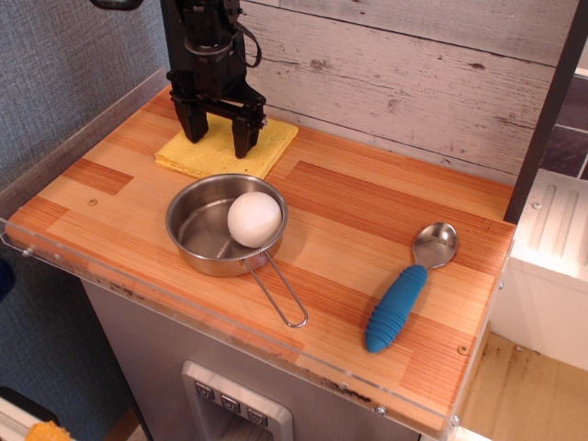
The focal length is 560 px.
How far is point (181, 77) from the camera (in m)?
0.524
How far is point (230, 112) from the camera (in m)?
0.520
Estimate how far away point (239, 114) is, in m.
0.508
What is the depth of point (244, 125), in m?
0.509
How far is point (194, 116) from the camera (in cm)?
54.8
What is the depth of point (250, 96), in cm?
50.1
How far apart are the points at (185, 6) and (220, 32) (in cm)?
3.4
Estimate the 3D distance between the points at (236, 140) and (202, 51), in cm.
9.1
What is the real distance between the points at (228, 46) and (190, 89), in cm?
7.7
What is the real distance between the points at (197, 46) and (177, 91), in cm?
7.0
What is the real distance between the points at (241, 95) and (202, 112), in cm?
7.1
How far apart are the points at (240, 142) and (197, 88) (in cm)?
6.3
